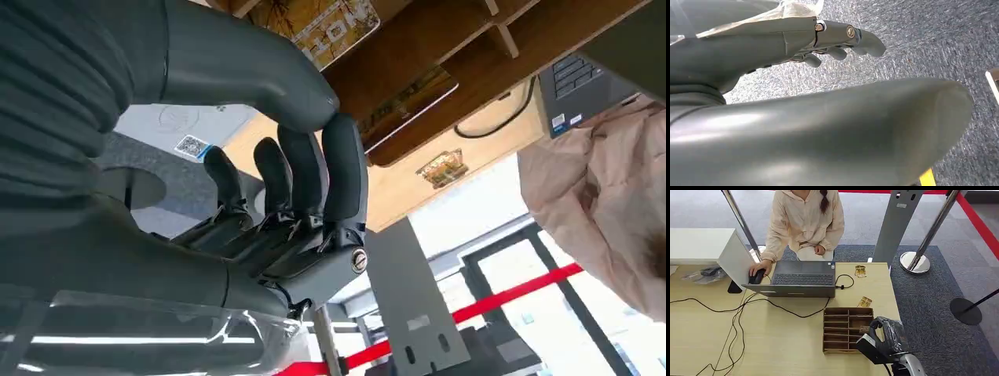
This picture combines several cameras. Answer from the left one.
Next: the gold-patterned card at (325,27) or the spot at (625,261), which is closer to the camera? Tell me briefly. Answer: The gold-patterned card at (325,27) is closer.
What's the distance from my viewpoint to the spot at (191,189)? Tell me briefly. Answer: I'd estimate 1.489 meters.
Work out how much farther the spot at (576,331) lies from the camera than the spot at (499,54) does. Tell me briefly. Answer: Just about 2.502 meters.
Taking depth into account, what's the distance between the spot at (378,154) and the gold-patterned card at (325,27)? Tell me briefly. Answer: Looks like 0.082 meters.
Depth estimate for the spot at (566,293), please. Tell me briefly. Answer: 2.807 meters from the camera.
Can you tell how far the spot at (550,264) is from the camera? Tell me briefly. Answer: It's roughly 2.897 meters from the lens.
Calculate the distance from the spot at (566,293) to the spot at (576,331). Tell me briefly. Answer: Around 0.297 meters.
